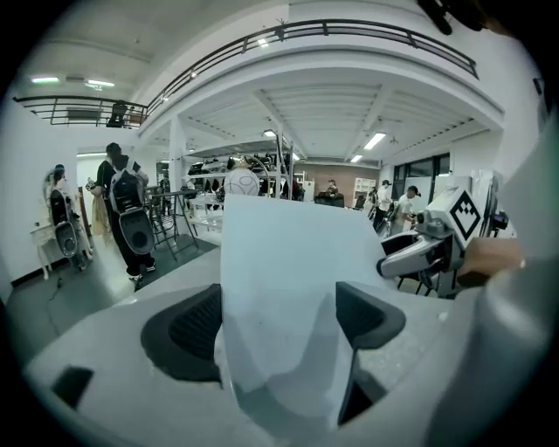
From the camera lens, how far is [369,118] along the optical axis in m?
1.965

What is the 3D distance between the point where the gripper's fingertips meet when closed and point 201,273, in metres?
0.419

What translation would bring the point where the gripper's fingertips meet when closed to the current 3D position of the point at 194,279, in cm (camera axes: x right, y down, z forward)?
(-28.4, 14.3, 25.0)

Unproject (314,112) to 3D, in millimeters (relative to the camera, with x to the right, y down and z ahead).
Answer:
(727, -2292, 2315)

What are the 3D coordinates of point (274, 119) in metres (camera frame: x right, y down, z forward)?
(-0.111, -2.140, 2.419)

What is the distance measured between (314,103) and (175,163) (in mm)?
2821

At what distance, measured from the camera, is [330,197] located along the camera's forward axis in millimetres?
3500

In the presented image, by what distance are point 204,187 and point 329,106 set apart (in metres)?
3.065

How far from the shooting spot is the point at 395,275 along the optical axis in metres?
0.128

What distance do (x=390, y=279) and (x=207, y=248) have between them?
2.316 metres

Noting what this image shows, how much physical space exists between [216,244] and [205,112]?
2.852 meters

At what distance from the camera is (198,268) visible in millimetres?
419

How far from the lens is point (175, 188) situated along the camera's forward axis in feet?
6.619

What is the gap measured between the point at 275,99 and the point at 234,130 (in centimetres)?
198.3

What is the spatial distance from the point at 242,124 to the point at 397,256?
4.022 m

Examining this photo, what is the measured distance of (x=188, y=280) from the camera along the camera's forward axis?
0.350 m

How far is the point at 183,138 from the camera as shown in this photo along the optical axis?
1.971 metres

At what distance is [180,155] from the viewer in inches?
77.72

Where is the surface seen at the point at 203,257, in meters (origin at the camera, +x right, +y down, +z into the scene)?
(-0.312, 0.160, 0.487)

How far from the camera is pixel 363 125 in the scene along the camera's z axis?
2369 millimetres
